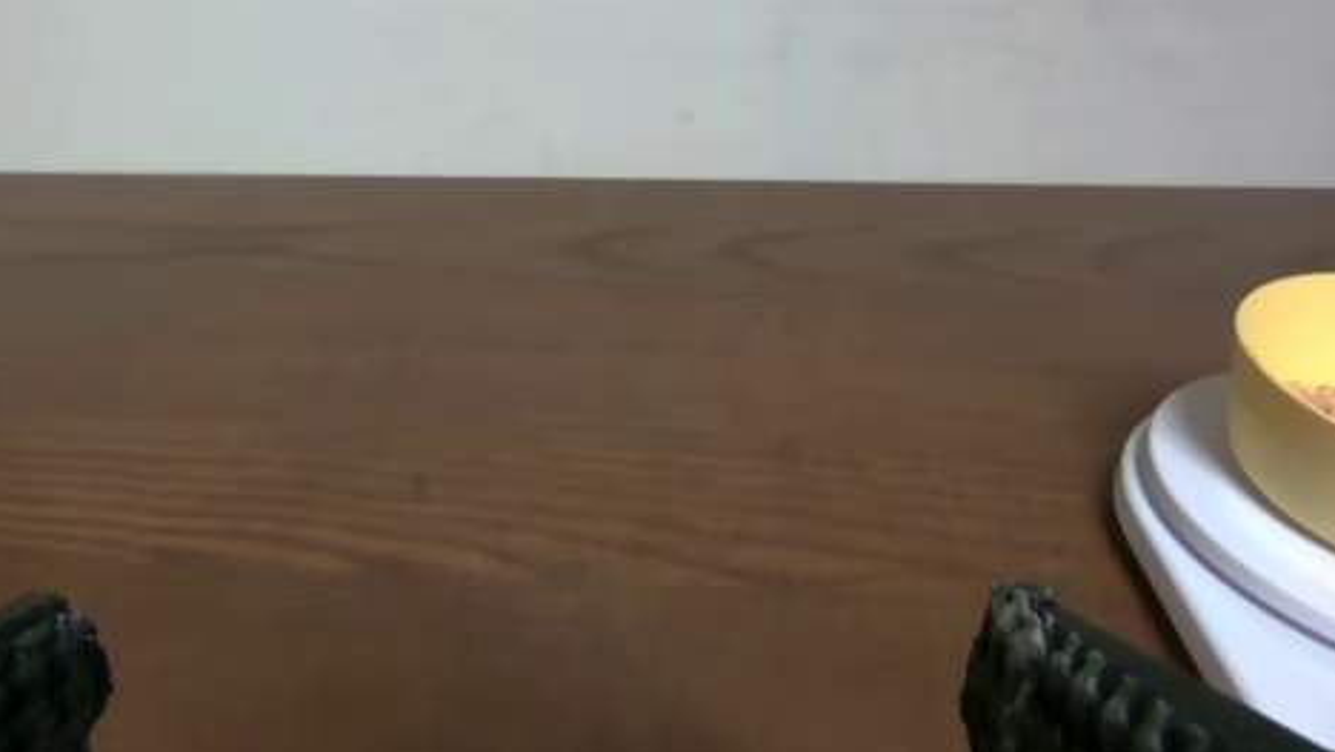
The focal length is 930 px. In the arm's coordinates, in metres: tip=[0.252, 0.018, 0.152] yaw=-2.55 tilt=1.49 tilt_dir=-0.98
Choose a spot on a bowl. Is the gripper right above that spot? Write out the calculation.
Bowl: pixel (1330, 327)
Going straight down, the gripper lands: below the image
Gap right in the image ≈ 0.270 m
Gap up in the image ≈ 0.206 m
Image right, in the arm's axes = (cos(yaw), sin(yaw)) = (cos(-2.55), sin(-2.55)) = (-0.830, -0.558)
Image up, in the arm's axes = (-sin(yaw), cos(yaw)) = (0.558, -0.830)
Move = gap right · image right + gap up · image up = 0.270 · (-0.830, -0.558) + 0.206 · (0.558, -0.830) = (-0.109, -0.322) m
New position = tip + move = (0.252, 0.018) + (-0.109, -0.322) = (0.143, -0.304) m
Distance to move = √((-0.109)² + (-0.322)²) = 0.340 m
Lined up (within 0.02 m)? 0.340 ≥ 0.02, so no
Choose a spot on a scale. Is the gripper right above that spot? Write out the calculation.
Scale: pixel (1313, 636)
Going straight down, the gripper lands: below the image
Gap right in the image ≈ 0.216 m
Gap up in the image ≈ 0.112 m
Image right, in the arm's axes = (cos(yaw), sin(yaw)) = (cos(-2.55), sin(-2.55)) = (-0.830, -0.558)
Image up, in the arm's axes = (-sin(yaw), cos(yaw)) = (0.558, -0.830)
Move = gap right · image right + gap up · image up = 0.216 · (-0.830, -0.558) + 0.112 · (0.558, -0.830) = (-0.117, -0.213) m
New position = tip + move = (0.252, 0.018) + (-0.117, -0.213) = (0.135, -0.195) m
Distance to move = √((-0.117)² + (-0.213)²) = 0.243 m
Lined up (within 0.02 m)? 0.243 ≥ 0.02, so no
